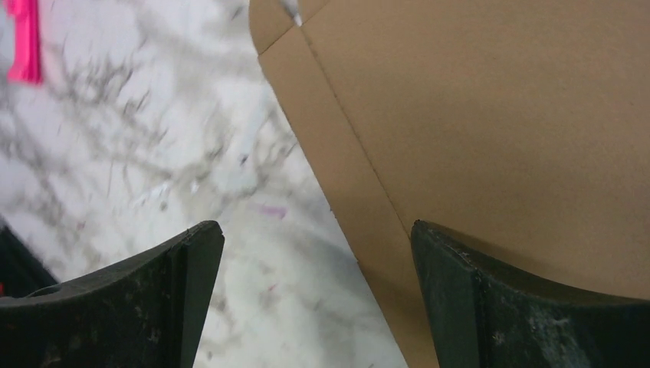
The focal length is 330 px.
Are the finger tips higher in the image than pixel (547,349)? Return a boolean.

True.

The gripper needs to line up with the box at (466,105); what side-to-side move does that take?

Around 2.5 inches right.

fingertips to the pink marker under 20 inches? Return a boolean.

True

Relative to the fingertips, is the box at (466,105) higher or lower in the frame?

The box at (466,105) is higher in the frame.

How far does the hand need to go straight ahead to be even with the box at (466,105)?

The box at (466,105): 1.3 inches.

